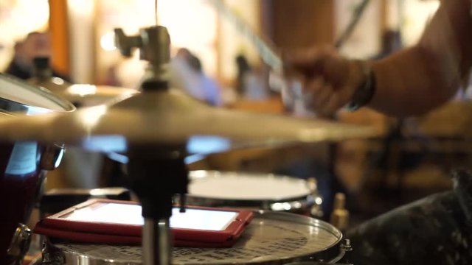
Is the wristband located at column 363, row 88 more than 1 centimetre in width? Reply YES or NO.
YES
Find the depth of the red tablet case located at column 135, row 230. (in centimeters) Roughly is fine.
102 centimetres
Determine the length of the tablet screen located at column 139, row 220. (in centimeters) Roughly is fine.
21 centimetres
